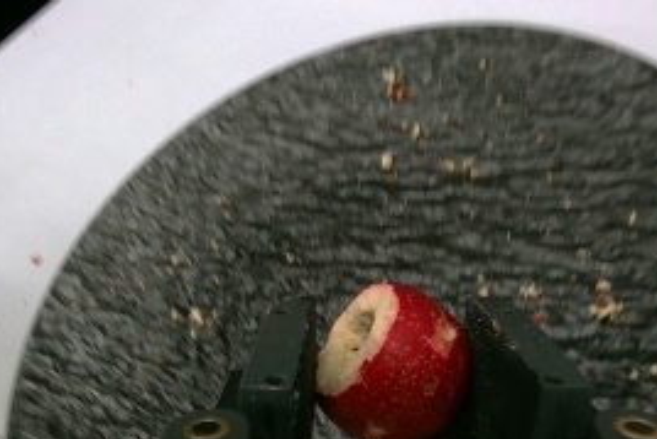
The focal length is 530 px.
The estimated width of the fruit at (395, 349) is 1.0in.
